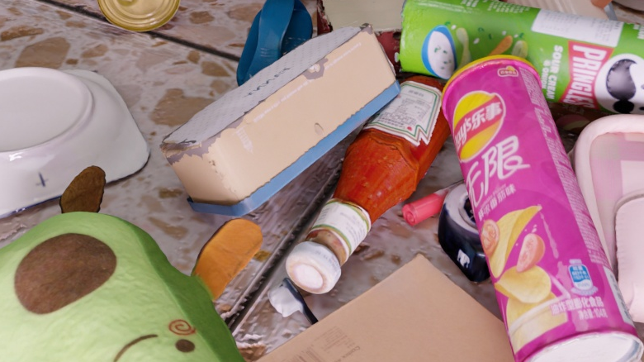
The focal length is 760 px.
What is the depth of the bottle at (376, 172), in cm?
53.8
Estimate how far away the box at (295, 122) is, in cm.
54.2
